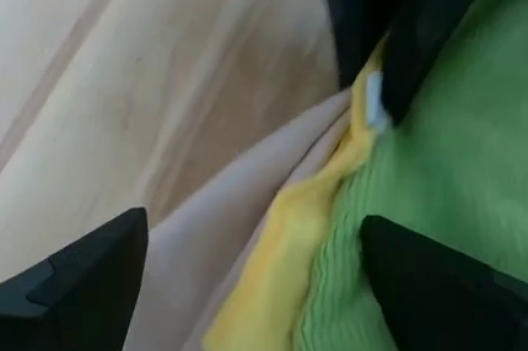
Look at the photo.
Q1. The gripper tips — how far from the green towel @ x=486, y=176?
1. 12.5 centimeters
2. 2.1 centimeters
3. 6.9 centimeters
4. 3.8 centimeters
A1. 3

